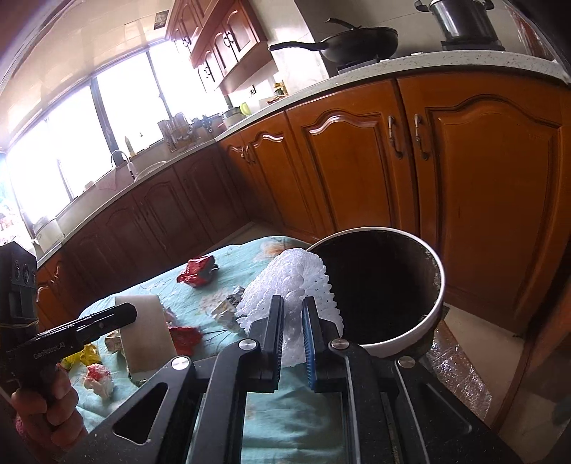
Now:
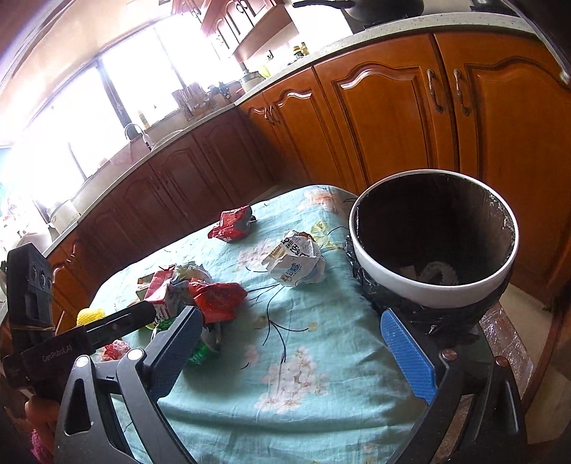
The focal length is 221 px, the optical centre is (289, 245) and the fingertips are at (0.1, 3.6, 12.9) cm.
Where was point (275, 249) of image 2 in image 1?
[223, 303]
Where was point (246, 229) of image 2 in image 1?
[208, 277]
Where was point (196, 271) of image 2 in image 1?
[165, 313]
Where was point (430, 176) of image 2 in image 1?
[371, 233]
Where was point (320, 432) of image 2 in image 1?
[246, 447]
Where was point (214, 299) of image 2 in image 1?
[176, 339]
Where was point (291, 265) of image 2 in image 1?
[232, 318]
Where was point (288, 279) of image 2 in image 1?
[232, 328]
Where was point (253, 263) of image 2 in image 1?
[211, 309]
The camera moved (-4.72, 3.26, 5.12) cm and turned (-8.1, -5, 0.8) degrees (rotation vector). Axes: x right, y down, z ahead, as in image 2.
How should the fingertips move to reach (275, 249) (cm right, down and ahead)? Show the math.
Same point in image 1: (223, 303)
Lens distortion: too large to triangulate
Depth ~ 22.4 cm
Right of the camera = (x - centre x) * depth / focal length = (275 - 289) * 22.4 / 221 = -1.4 cm
Down from the camera = (y - centre y) * depth / focal length = (249 - 245) * 22.4 / 221 = 0.4 cm
From the fingertips = (right, down, depth) - fingertips = (-1.4, 0.4, 22.4) - (0.1, 3.6, 12.9) = (-1.5, -3.2, 9.5) cm
If I closed now, would that point be between the fingertips? no
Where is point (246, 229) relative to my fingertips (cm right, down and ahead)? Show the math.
Same point in image 1: (208, 277)
Lens distortion: too large to triangulate
Depth ~ 37.5 cm
Right of the camera = (x - centre x) * depth / focal length = (246 - 289) * 37.5 / 221 = -7.3 cm
Down from the camera = (y - centre y) * depth / focal length = (229 - 245) * 37.5 / 221 = -2.7 cm
From the fingertips = (right, down, depth) - fingertips = (-7.3, -2.7, 37.5) - (0.1, 3.6, 12.9) = (-7.4, -6.3, 24.6) cm
If I closed now, would that point be between the fingertips? no
